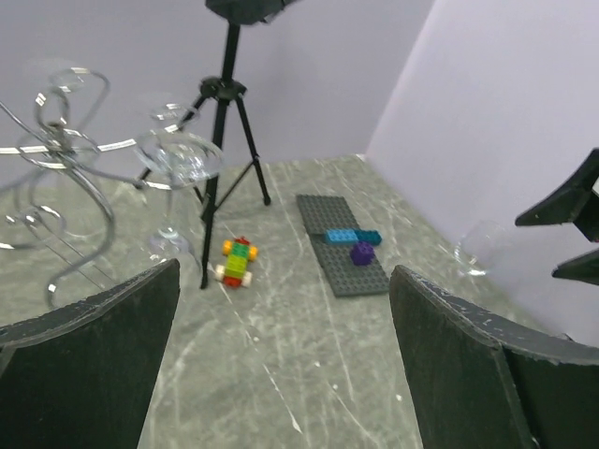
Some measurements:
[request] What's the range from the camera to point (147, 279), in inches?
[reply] 4.7 inches
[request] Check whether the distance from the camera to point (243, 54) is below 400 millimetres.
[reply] nope
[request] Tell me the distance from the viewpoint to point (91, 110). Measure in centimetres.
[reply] 66.3 centimetres
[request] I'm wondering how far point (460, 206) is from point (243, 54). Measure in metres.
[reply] 0.635 metres
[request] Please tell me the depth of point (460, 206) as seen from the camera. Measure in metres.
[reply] 0.934 metres
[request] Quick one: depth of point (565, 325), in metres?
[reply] 0.786 metres
